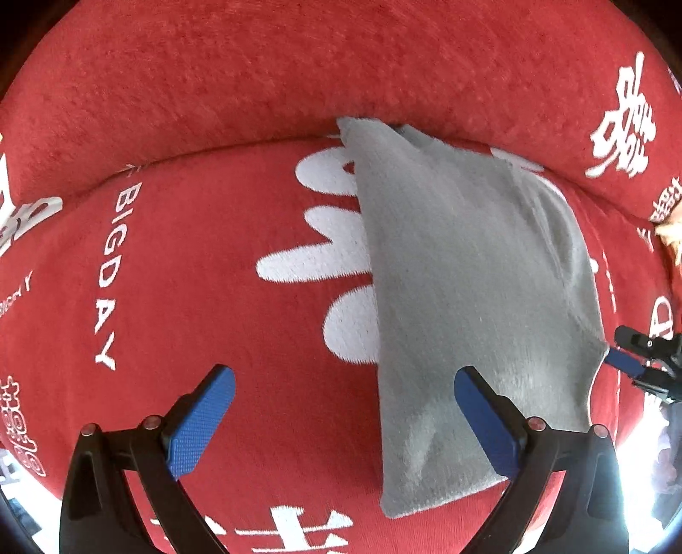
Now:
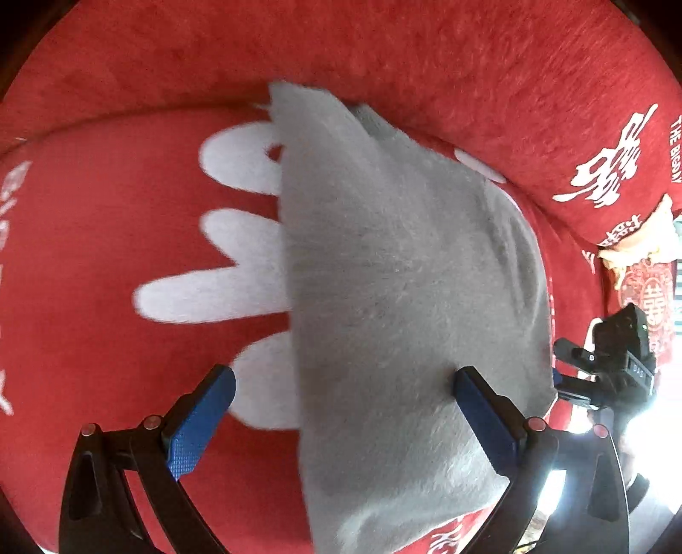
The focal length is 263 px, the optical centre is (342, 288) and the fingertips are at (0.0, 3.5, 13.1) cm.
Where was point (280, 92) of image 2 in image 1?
[344, 124]
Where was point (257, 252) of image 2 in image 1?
[345, 233]
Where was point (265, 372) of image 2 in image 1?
[354, 317]
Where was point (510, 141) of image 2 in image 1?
[524, 129]
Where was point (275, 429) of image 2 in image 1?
[361, 362]
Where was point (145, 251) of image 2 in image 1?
[259, 237]
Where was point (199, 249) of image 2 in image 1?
[301, 233]
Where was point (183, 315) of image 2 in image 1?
[293, 276]
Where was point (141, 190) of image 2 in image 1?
[251, 199]
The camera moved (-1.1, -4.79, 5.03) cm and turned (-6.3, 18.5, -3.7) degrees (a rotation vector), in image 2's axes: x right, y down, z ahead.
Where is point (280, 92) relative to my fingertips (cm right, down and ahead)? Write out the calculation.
Match in image 1: (344, 124)
Lens distortion: too large to triangulate
Depth by eye ~ 11.9 cm
Right of the camera ~ -3.6 cm
Down from the camera ~ -11.5 cm
From the fingertips = (right, down, depth) - fingertips = (-3.6, -11.5, 11.9) - (0.0, 3.5, 13.1) = (-3.6, -15.0, -1.2) cm
Between the fingers? no
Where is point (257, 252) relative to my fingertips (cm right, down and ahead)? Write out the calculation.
Match in image 1: (345, 233)
Lens distortion: small
With the camera's turn undone = (345, 233) rotated by (6.3, -18.5, 3.7) degrees = (261, 196)
Parallax in y = 196 - 252 = -56 px
Pixels from centre = 196 - 288 = -92 px
Depth = (focal length * move down - pixels from centre * move ahead) / parallax = (263 * (-4.79) - (-92) * 5.03) / (-56) = (-1259.77 - (-462.76)) / (-56) = -797.01 / (-56) = 14.2 cm
Right of the camera ~ -4.8 cm
Down from the camera ~ -2.0 cm
From the fingertips = (right, down, depth) - fingertips = (-4.8, -2.0, 14.2) - (0.0, 3.5, 13.1) = (-4.8, -5.5, 1.1) cm
Between the fingers? no
